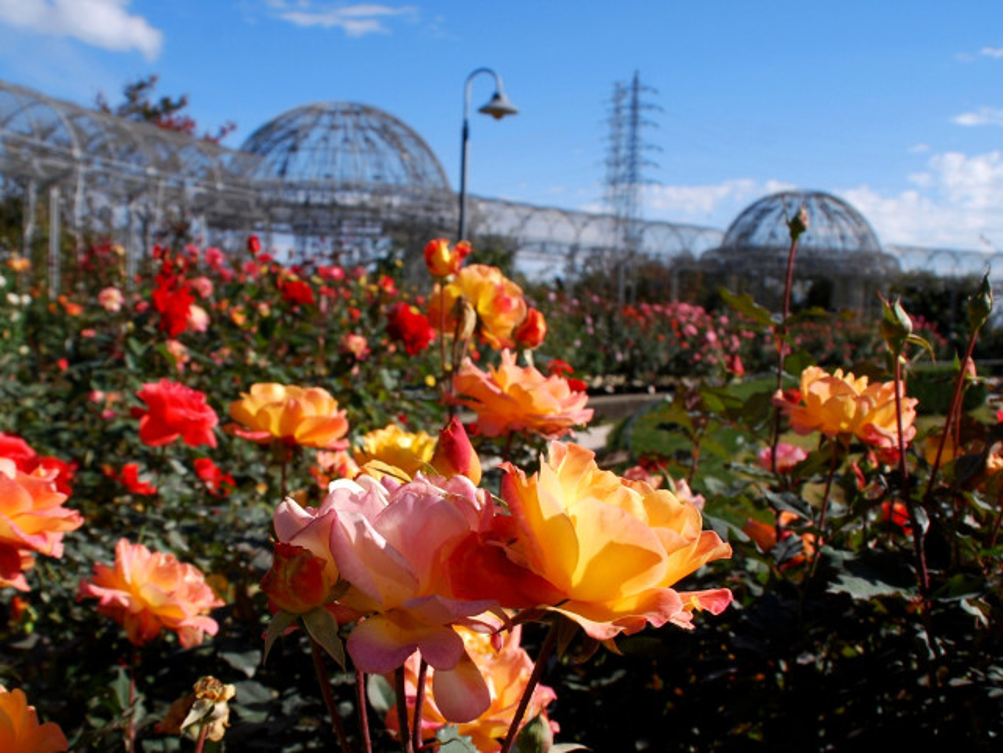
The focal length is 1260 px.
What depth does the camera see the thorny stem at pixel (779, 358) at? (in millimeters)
1128 millimeters.
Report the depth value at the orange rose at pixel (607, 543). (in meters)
0.561 meters.
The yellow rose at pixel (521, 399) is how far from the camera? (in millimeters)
820 millimeters.
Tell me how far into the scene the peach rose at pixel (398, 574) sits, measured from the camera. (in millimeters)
554 millimeters.
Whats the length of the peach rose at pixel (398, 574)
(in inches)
4.7 inches.
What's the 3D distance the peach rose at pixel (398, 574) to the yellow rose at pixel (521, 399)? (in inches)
11.1 inches.
